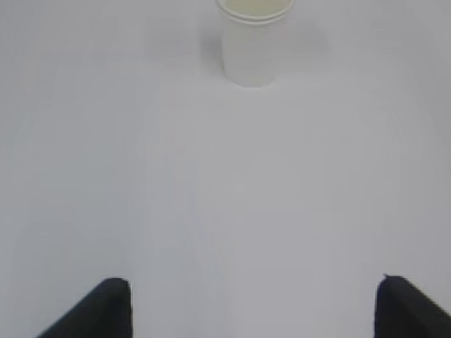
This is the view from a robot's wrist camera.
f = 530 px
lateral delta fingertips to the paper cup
For the paper cup: 0.5 centimetres right.
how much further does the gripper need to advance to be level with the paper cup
About 42.4 centimetres.
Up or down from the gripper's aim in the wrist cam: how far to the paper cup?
5.1 centimetres up in the tool frame.
